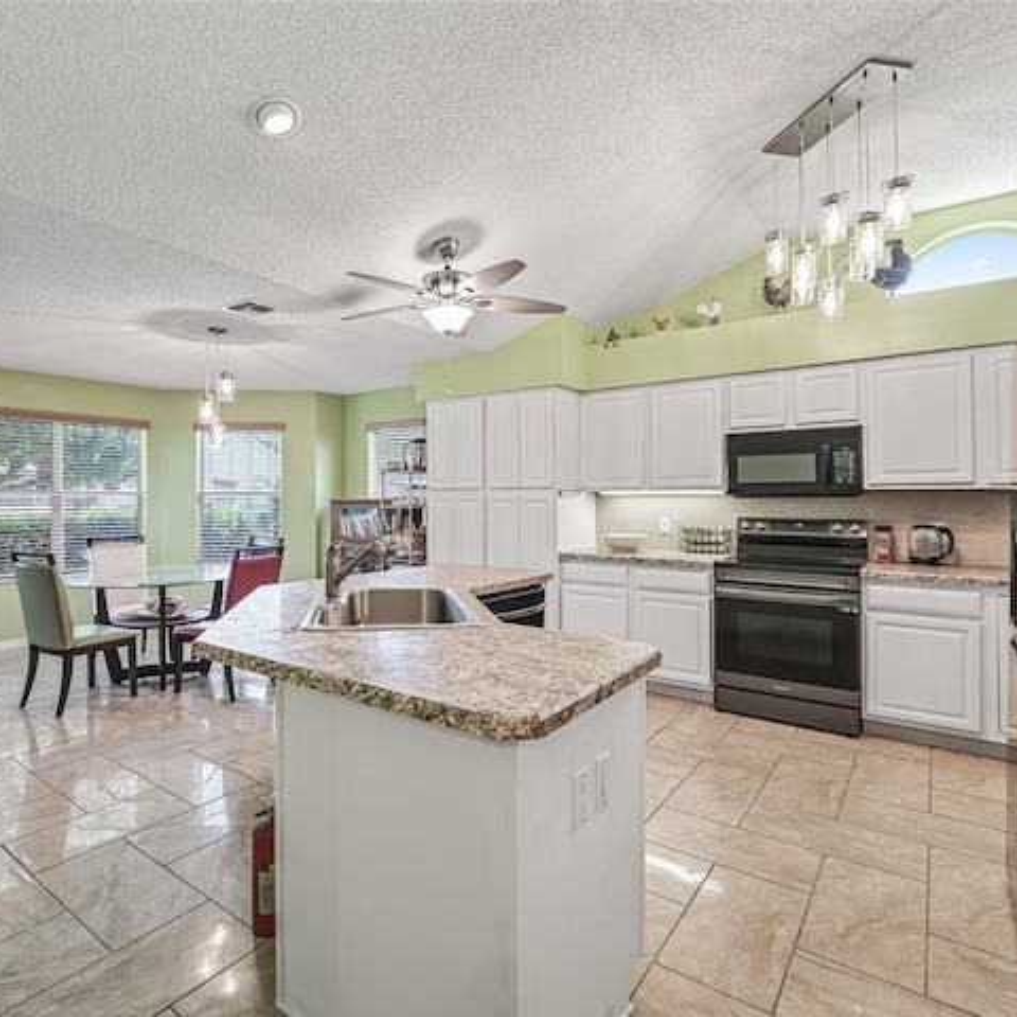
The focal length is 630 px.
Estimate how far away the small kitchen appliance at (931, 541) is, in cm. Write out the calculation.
Edges: (907, 544), (955, 544)
Actual size ≈ 28.1 cm
Apparent size = 955 - 907 = 48 px
Distance from the camera = focal length · actual size / apparent size = 630 · 28.1 / 48 = 368.8 cm
